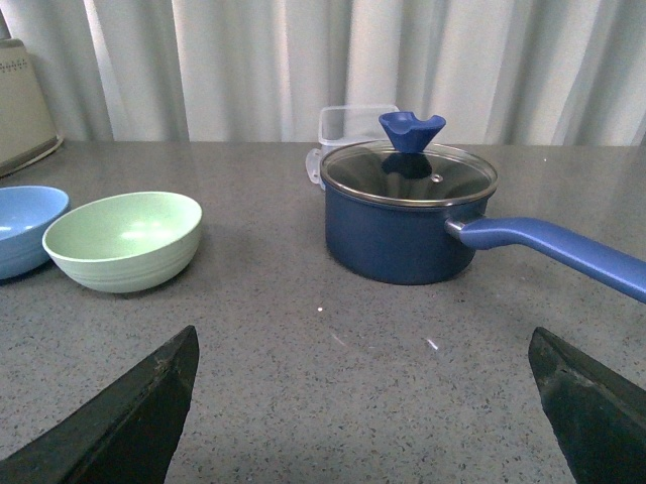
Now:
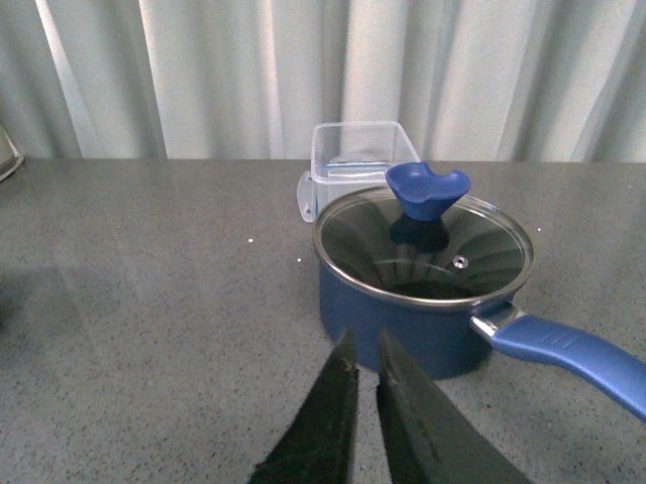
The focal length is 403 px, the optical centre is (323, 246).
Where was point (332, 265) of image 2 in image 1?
[335, 183]
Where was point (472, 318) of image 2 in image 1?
[447, 221]
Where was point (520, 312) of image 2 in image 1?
[487, 217]
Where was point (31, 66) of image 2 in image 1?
[74, 58]
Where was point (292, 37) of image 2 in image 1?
[302, 32]
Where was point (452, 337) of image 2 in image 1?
[431, 238]
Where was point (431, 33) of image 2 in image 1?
[424, 29]
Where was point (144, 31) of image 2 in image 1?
[175, 27]
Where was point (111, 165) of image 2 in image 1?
[140, 146]
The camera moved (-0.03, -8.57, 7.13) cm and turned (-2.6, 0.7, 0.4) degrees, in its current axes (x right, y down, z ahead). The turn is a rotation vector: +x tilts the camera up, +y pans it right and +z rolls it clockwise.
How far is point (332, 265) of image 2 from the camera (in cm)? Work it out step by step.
Same point in image 1: (335, 183)
Lens distortion: small
With the camera's turn undone = (335, 183) rotated by (2.6, -0.7, -0.4) degrees = (330, 164)
Disparity in y = 164 - 265 = -101 px
Pixels from centre = 164 - 246 = -82 px
Depth = (focal length * move down - pixels from centre * move ahead) / disparity = (403 * (-8.57) - (-82) * 7.13) / (-101) = (-3453.71 - (-584.66)) / (-101) = -2869.05 / (-101) = 28.4 cm
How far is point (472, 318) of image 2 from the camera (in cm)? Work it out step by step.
Same point in image 1: (447, 221)
Lens distortion: small
With the camera's turn undone = (447, 221) rotated by (2.6, -0.7, -0.4) degrees = (442, 202)
Disparity in y = 202 - 318 = -116 px
Pixels from centre = 202 - 246 = -44 px
Depth = (focal length * move down - pixels from centre * move ahead) / disparity = (403 * (-8.57) - (-44) * 7.13) / (-116) = (-3453.71 - (-313.72)) / (-116) = -3139.99 / (-116) = 27.1 cm
